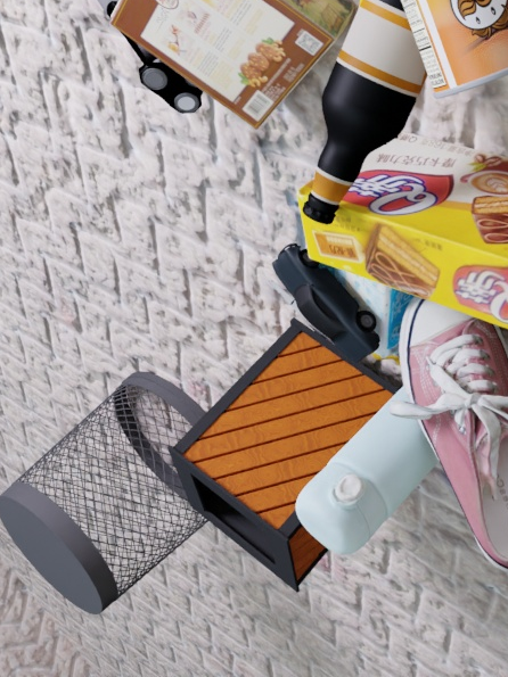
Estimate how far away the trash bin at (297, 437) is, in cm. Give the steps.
Edge pixels: (360, 362), (224, 534)
True size ≈ 20.8 cm
Size in the image = √((360 − 224)² + (534 − 362)²) = 219 px
Focal length ≈ 1050 px
Depth = focal length × true size ÷ size in the image = 1050 × 20.8 ÷ 219 = 99.7 cm
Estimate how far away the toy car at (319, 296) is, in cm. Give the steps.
Edge pixels: (278, 254), (374, 351)
True size ≈ 11.1 cm
Size in the image = √((374 − 278)² + (351 − 254)²) = 136 px
Depth = focal length × true size ÷ size in the image = 1050 × 11.1 ÷ 136 = 85.7 cm
